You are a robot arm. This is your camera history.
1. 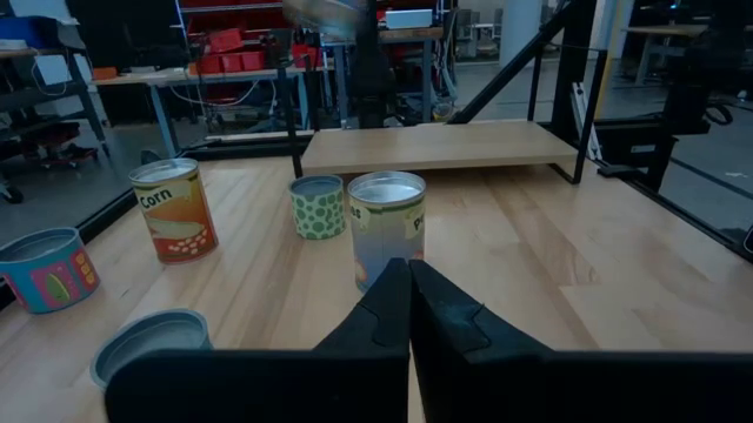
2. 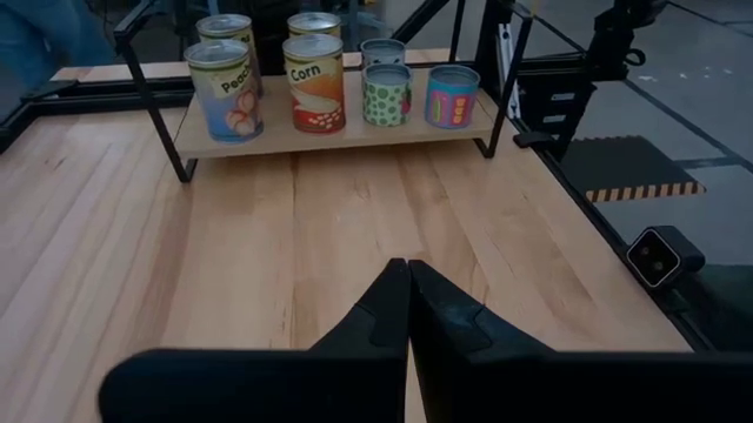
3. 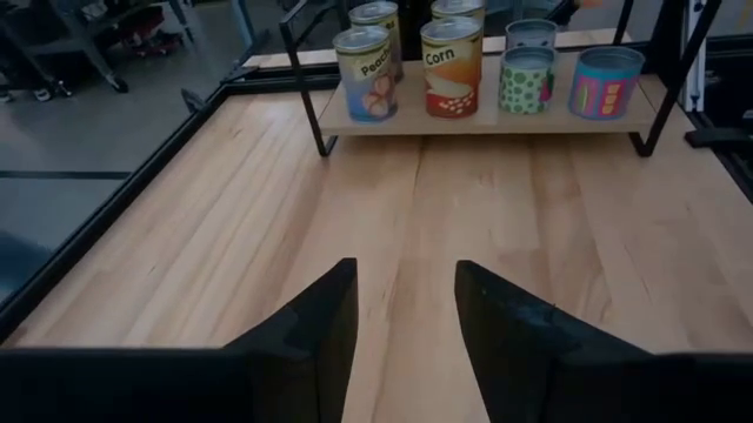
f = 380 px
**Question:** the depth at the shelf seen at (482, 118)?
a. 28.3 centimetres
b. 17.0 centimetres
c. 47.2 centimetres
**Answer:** c. 47.2 centimetres

